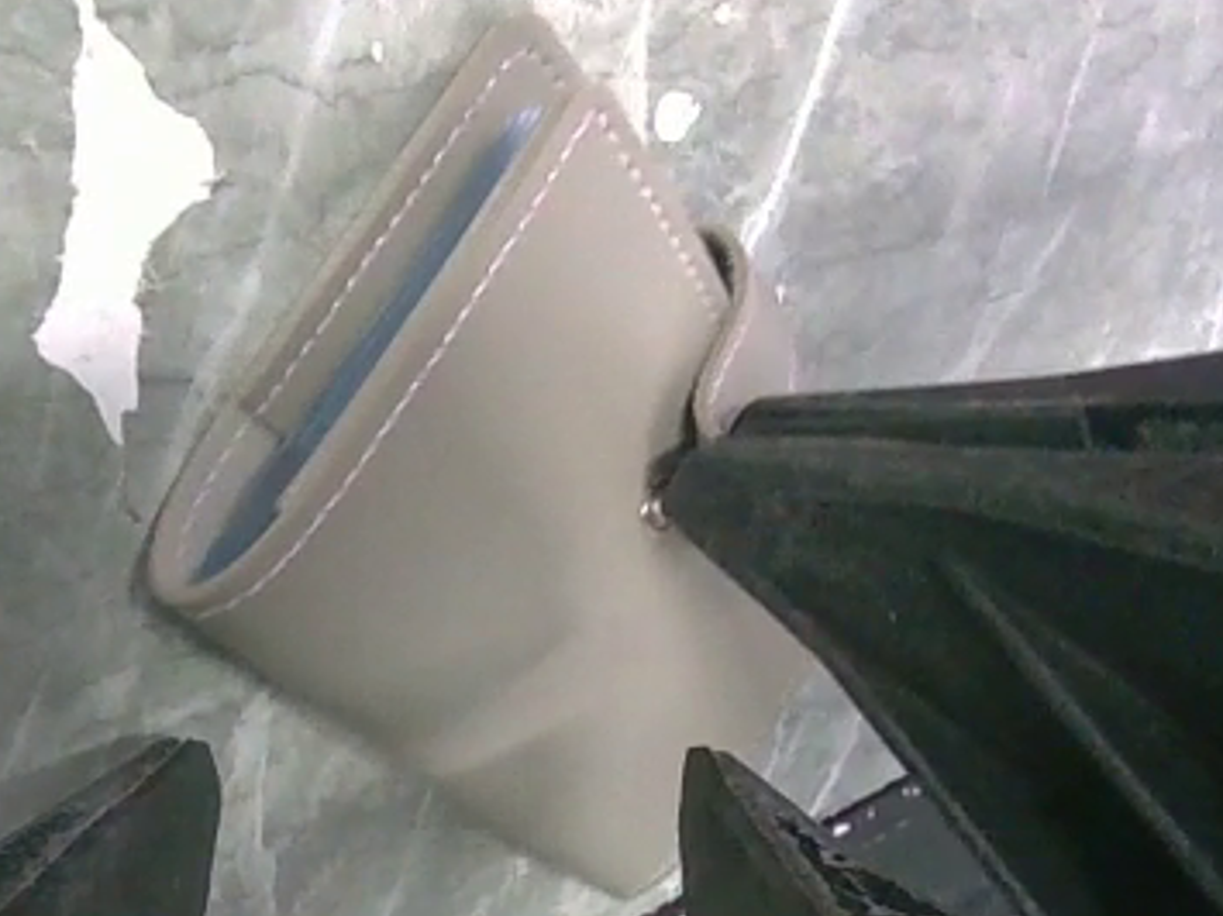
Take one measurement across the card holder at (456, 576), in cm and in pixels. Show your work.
Real size ≈ 8.1 cm
Opposite edges: (373, 744), (731, 238)
Size in pixels = sqrt((731 - 373)^2 + (744 - 238)^2) = 620 px
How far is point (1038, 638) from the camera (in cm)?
14.3
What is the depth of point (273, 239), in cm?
14.7
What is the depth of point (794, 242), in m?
0.207
